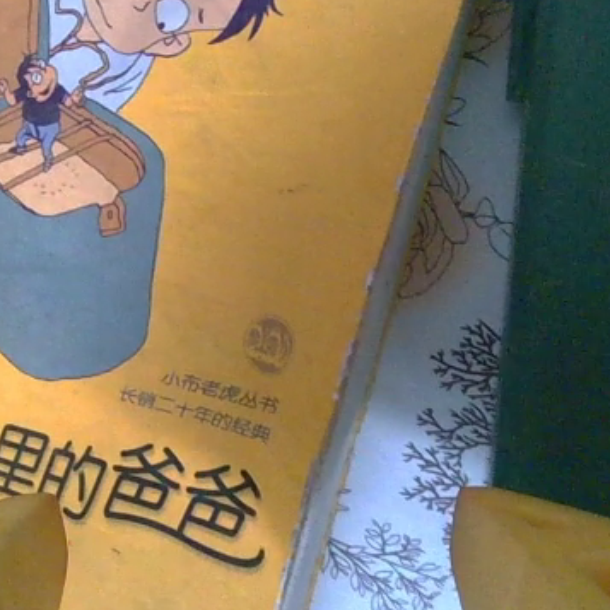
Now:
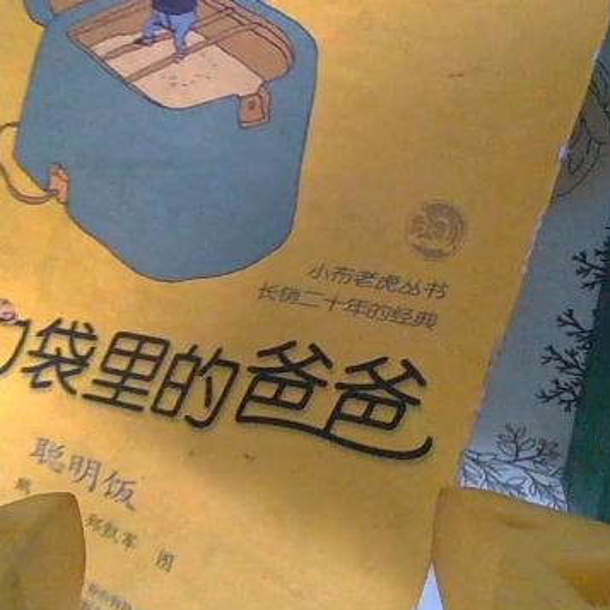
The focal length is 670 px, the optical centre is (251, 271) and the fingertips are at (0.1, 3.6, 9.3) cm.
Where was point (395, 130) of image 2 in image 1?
[233, 244]
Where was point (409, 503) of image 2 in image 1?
[247, 609]
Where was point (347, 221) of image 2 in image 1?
[194, 331]
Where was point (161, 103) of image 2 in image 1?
[33, 210]
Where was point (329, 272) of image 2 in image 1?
[179, 379]
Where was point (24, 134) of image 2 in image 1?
out of view
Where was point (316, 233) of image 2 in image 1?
[168, 341]
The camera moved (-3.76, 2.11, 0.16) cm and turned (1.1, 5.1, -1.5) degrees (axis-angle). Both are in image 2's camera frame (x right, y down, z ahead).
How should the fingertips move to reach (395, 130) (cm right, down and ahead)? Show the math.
Match in image 1: (233, 244)
Lens distortion: small
Without the rotation = (233, 244) rotated by (-1.1, -5.1, 1.5) degrees = (174, 256)
Shift in x = 174 - 395 = -221 px
Pixels from centre = 174 - 251 = -77 px
Depth = (focal length × move right - pixels from centre × move ahead) / shift = (670 × (-3.76) - (-77) × 0.16) / (-221) = (-2519.2 - (-12.32)) / (-221) = -2506.88 / (-221) = 11.3 cm
Right of the camera = (x - centre x) × depth / focal length = (395 - 251) × 11.3 / 670 = 2.4 cm
Down from the camera = (y - centre y) × depth / focal length = (130 - 271) × 11.3 / 670 = -2.4 cm
From the fingertips = (right, down, depth) - fingertips = (2.4, -2.4, 11.3) - (0.1, 3.6, 9.3) = (2.3, -6.0, 2.0) cm
If I closed now, would that point be between the fingertips? no
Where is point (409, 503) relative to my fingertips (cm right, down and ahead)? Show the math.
Match in image 1: (247, 609)
Lens distortion: small
Without the rotation = (247, 609) rotated by (-1.1, -5.1, 1.5) degrees = (178, 626)
Shift in x = 178 - 409 = -231 px
Pixels from centre = 178 - 251 = -73 px
Depth = (focal length × move right - pixels from centre × move ahead) / shift = (670 × (-3.76) - (-73) × 0.16) / (-231) = (-2519.2 - (-11.68)) / (-231) = -2507.52 / (-231) = 10.9 cm
Right of the camera = (x - centre x) × depth / focal length = (409 - 251) × 10.9 / 670 = 2.6 cm
Down from the camera = (y - centre y) × depth / focal length = (503 - 271) × 10.9 / 670 = 3.8 cm
From the fingertips = (right, down, depth) - fingertips = (2.6, 3.8, 10.9) - (0.1, 3.6, 9.3) = (2.5, 0.2, 1.6) cm
If I closed now, would that point be between the fingertips? maybe
